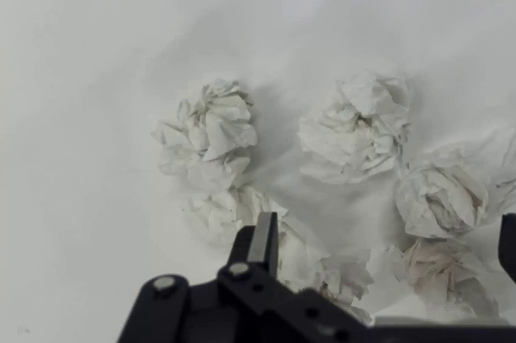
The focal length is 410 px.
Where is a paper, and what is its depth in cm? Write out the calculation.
Location: (353, 134)
Edges: (299, 125), (407, 129)
Size in the image = sqrt((407 - 299)^2 + (129 - 125)^2) = 108 px
Physical size: about 4.5 cm
Distance from the camera = focal length * physical size / size in the image = 410 * 4.5 / 108 = 17.1 cm
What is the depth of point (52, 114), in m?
0.193
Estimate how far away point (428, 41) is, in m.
0.185
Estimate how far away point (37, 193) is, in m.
0.211
